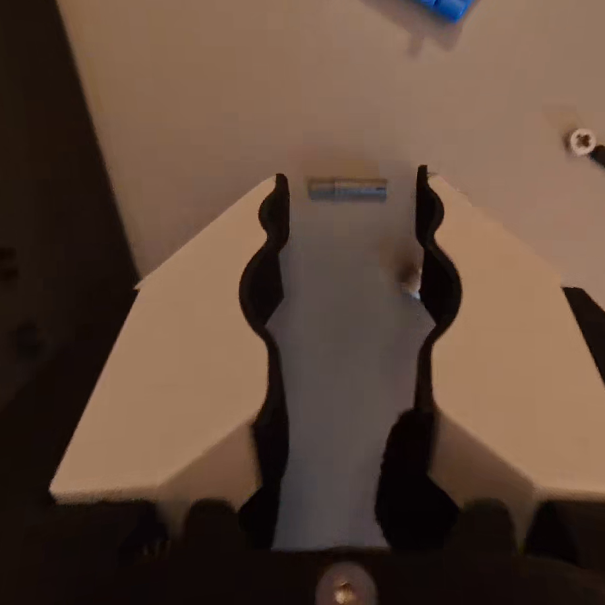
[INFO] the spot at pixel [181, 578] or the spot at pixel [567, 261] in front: spot at pixel [181, 578]
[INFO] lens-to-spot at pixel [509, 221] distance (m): 0.153
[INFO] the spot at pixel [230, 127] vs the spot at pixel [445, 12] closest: spot at pixel [445, 12]
